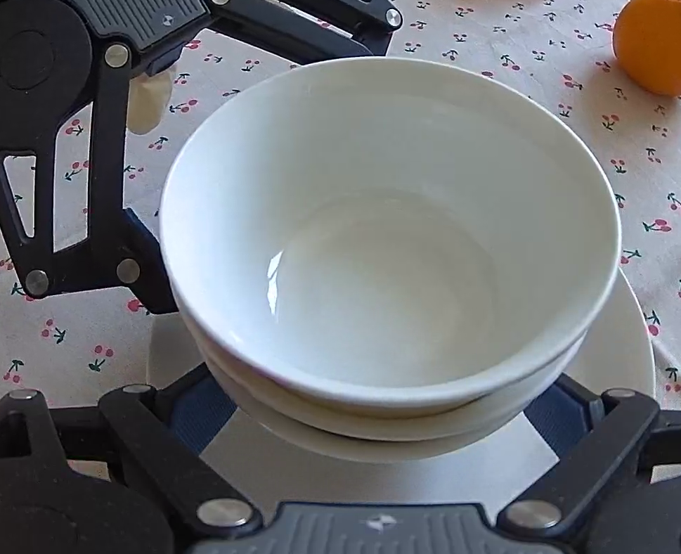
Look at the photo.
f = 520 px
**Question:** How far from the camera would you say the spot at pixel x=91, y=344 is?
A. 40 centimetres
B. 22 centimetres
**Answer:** B.

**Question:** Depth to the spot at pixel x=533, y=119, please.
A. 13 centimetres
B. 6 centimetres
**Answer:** A.

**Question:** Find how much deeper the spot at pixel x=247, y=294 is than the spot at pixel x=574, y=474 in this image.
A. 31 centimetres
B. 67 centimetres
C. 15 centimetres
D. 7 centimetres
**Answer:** D.

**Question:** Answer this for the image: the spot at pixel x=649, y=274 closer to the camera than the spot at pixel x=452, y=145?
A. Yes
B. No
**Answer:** B.

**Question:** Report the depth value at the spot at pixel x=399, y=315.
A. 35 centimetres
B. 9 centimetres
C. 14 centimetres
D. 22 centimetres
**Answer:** C.

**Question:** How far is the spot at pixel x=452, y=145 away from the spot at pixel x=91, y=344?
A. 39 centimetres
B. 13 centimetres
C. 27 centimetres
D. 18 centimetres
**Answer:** D.

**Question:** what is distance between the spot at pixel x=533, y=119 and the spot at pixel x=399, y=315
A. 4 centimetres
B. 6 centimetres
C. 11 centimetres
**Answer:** B.

